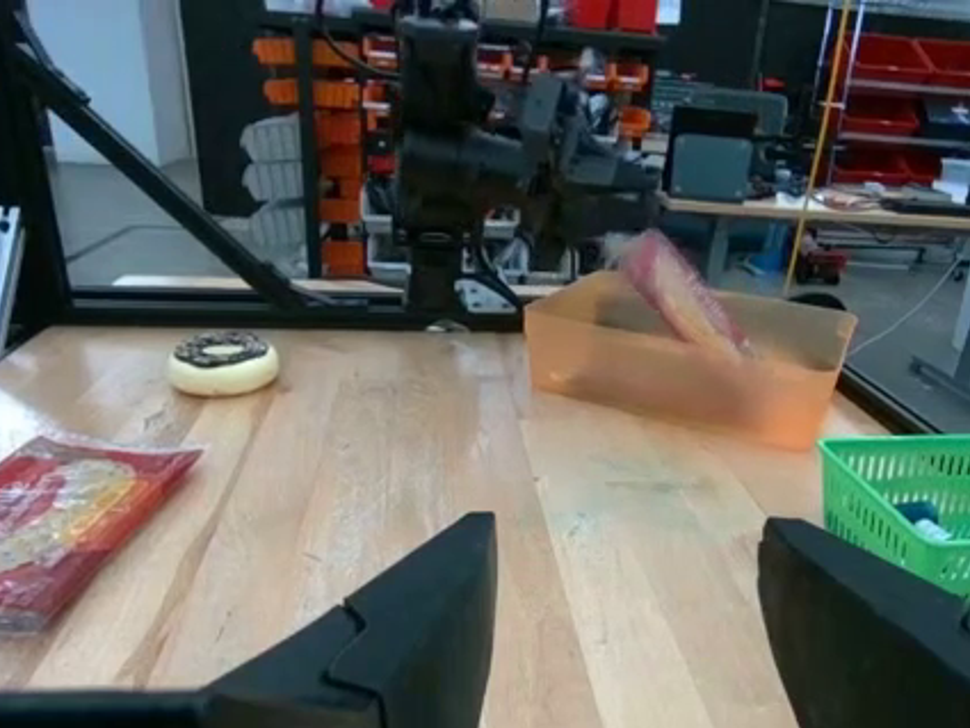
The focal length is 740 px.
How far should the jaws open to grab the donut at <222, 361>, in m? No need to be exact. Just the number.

0.08

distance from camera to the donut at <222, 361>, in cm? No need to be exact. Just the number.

59

